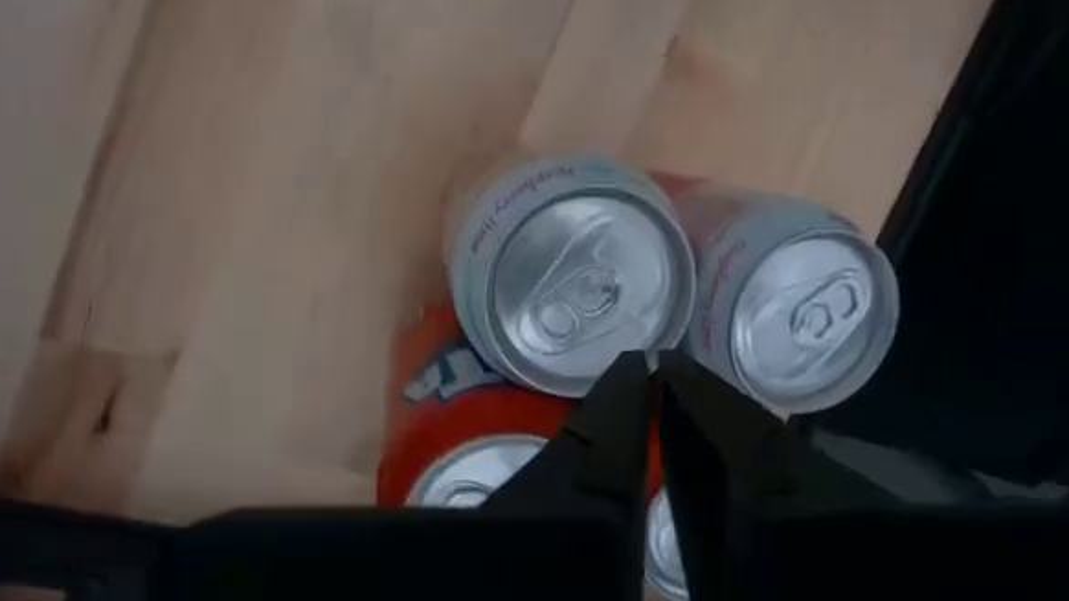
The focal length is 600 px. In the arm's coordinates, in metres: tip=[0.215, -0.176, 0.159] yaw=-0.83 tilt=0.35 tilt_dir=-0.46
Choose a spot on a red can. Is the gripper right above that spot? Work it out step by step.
Red can: pixel (458, 464)
Going straight down, the gripper lands at: (577, 320)
Gap right in the picture ≈ -0.031 m
Gap up in the picture ≈ -0.037 m
Picture right, in the arm's axes = (cos(yaw), sin(yaw)) = (cos(-0.83), sin(-0.83)) = (0.675, -0.738)
Picture up, in the arm's axes = (-sin(yaw), cos(yaw)) = (0.738, 0.675)
Move = gap right × picture right + gap up × picture up = -0.031 × (0.675, -0.738) + (-0.037) × (0.738, 0.675) = (-0.048, -0.002) m
New position = tip + move = (0.215, -0.176) + (-0.048, -0.002) = (0.167, -0.178) m
Length of the move = √((-0.048)² + (-0.002)²) = 0.048 m
Lined up (within 0.02 m)? 0.048 ≥ 0.02, so no
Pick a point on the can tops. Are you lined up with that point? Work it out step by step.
Can tops: pixel (630, 337)
Going straight down, the gripper lands at: (577, 320)
Gap right in the picture ≈ 0.014 m
Gap up in the picture ≈ -0.006 m
Picture right, in the arm's axes = (cos(yaw), sin(yaw)) = (cos(-0.83), sin(-0.83)) = (0.675, -0.738)
Picture up, in the arm's axes = (-sin(yaw), cos(yaw)) = (0.738, 0.675)
Move = gap right × picture right + gap up × picture up = 0.014 × (0.675, -0.738) + (-0.006) × (0.738, 0.675) = (0.005, -0.014) m
New position = tip + move = (0.215, -0.176) + (0.005, -0.014) = (0.220, -0.190) m
Length of the move = √(0.005² + (-0.014)²) = 0.015 m
Lined up (within 0.02 m)? 0.015 < 0.02, so yes
